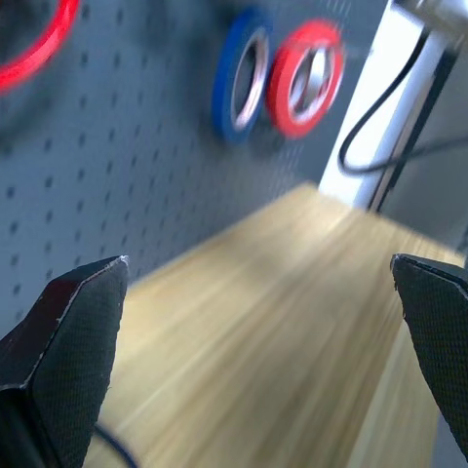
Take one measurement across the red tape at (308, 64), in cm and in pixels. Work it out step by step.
True size ~ 11.7 cm
Edges: (287, 135), (322, 21)
Apparent size = sqrt((322 - 287)**2 + (135 - 21)**2) = 119 px
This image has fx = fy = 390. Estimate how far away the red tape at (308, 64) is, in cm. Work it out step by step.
Depth = focal length * true size / apparent size = 390 * 11.7 / 119 = 38.3 cm
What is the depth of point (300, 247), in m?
0.501
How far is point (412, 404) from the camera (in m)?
0.325
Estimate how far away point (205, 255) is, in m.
0.434
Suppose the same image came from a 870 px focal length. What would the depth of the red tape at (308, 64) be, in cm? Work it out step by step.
Depth = focal length * true size / apparent size = 870 * 11.7 / 119 = 85.5 cm
